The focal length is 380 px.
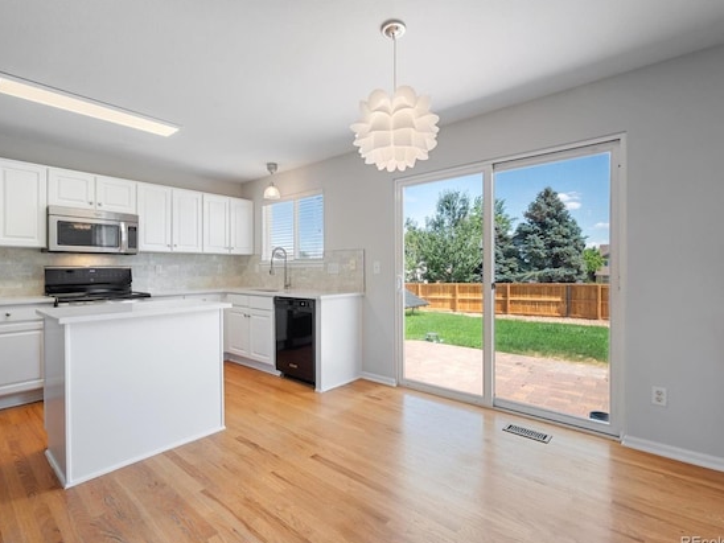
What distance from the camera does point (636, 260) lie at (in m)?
2.50

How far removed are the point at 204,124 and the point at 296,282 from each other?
83.3 inches

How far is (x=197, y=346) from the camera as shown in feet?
8.14

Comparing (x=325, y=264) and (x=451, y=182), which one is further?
(x=325, y=264)

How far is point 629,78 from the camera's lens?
251cm

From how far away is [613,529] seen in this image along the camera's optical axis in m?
1.72

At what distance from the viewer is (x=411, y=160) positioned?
1887mm

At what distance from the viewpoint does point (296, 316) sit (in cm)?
372

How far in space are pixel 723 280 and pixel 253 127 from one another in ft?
11.4

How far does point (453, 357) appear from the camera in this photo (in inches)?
137

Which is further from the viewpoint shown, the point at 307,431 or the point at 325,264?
the point at 325,264

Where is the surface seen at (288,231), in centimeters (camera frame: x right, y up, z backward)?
(-97, 52, -486)

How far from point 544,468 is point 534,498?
1.14 feet

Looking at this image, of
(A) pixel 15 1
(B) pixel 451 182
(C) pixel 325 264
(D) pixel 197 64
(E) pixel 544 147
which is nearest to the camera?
(A) pixel 15 1

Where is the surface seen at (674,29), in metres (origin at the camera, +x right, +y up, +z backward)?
(1.65, 1.28, -2.08)

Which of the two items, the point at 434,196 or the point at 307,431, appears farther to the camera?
the point at 434,196

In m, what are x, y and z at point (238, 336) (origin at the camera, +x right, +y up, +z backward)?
(-1.48, -0.77, -4.41)

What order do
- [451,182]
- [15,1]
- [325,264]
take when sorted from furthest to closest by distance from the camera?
[325,264], [451,182], [15,1]

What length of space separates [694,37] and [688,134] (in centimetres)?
51

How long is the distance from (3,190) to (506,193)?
4.31 metres

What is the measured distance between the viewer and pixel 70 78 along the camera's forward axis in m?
2.35

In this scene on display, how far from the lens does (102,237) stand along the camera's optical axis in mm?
3756

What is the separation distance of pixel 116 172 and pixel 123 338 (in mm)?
2916
